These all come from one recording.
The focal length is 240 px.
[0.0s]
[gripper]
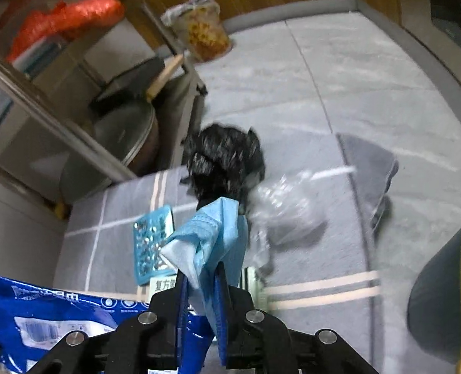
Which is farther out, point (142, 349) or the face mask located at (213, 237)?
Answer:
the face mask located at (213, 237)
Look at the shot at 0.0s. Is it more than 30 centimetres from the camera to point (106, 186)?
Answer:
yes
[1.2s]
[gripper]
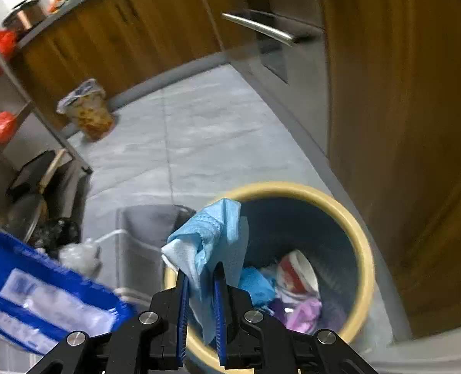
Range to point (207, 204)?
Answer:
69.4 centimetres
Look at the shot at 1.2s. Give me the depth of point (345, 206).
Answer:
52.6 centimetres
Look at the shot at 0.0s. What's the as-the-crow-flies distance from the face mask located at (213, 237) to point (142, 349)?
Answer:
6.1 centimetres
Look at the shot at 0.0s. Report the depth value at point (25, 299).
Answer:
9.7 centimetres
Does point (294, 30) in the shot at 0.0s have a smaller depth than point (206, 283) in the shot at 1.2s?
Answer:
no
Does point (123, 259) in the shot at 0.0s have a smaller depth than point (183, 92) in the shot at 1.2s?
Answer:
yes
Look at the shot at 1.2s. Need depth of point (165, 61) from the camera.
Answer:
123.6 centimetres
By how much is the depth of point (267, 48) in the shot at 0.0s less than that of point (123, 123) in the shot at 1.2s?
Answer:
28.9 centimetres
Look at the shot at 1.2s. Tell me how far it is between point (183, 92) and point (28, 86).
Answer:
102.5 centimetres
